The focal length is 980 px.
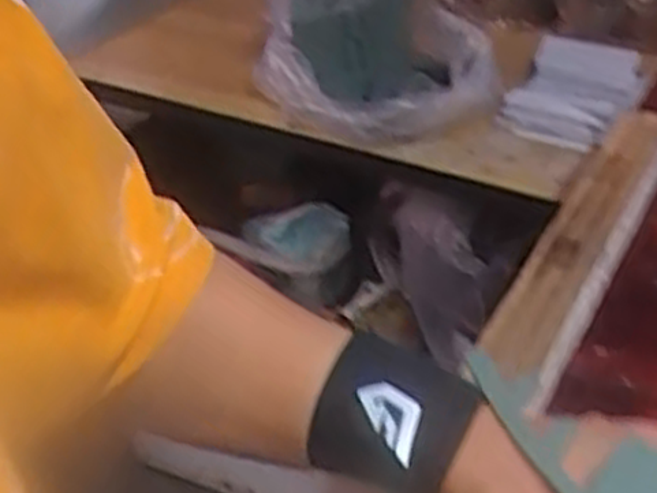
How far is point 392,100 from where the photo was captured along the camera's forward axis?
1.026 meters

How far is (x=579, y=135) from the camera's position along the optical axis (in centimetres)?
108.6

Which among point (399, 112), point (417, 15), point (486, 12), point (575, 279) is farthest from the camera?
point (486, 12)

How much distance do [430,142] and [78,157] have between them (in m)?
0.854

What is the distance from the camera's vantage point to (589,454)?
327 millimetres

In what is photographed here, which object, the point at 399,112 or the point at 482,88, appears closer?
the point at 399,112

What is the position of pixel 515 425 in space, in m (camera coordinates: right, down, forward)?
(0.066, 0.063, 0.349)

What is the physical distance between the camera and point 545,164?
104.2 centimetres

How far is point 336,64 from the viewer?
1190 millimetres

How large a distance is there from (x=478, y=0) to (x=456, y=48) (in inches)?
11.13

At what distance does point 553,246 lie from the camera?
1.719 ft

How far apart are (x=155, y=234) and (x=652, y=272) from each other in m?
0.286

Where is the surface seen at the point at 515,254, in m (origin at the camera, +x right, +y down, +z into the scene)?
(0.208, 0.009, 1.091)

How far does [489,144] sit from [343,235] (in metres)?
0.384

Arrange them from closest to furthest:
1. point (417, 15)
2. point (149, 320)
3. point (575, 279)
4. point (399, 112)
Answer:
point (149, 320) < point (575, 279) < point (399, 112) < point (417, 15)

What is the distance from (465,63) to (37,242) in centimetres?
86.3

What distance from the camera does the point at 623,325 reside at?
0.499 meters

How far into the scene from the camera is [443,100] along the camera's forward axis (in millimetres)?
1102

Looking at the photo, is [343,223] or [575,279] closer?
[575,279]

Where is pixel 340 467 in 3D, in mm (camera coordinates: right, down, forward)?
(5, 82, 371)

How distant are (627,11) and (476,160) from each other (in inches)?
10.22

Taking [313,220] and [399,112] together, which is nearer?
[399,112]

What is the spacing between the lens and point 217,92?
127.9 centimetres
